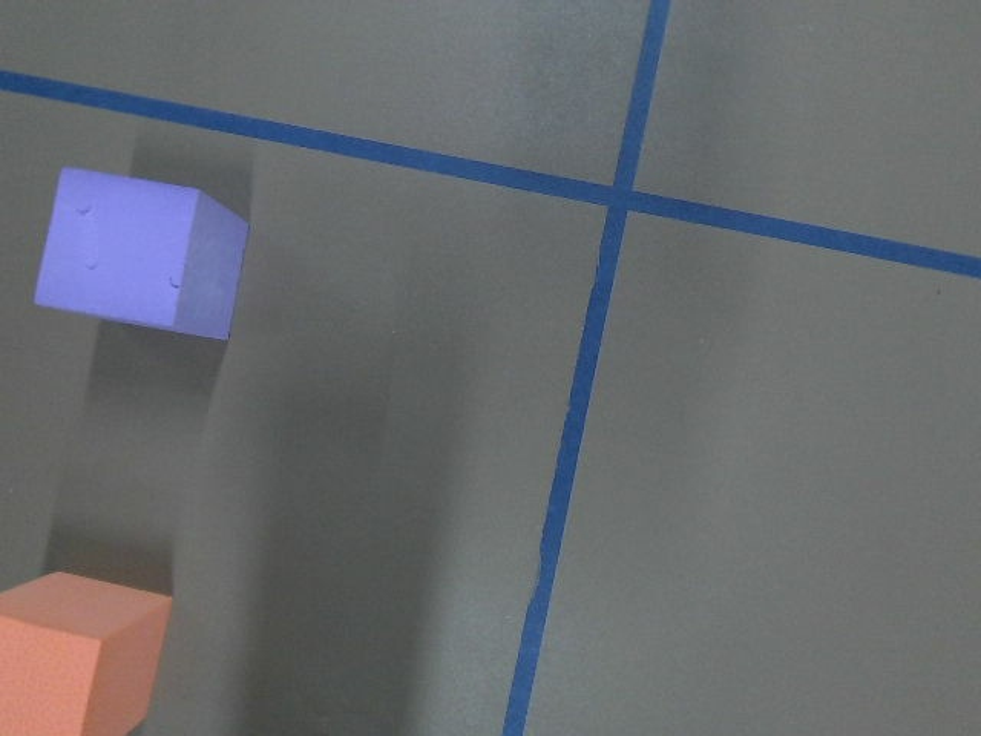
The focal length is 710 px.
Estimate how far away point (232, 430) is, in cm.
35.5
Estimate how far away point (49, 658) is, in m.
0.286
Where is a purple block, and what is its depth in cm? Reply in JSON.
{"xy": [141, 252], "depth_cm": 29.9}
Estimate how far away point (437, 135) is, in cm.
36.0
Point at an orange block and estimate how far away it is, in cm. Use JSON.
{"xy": [75, 643], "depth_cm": 28.7}
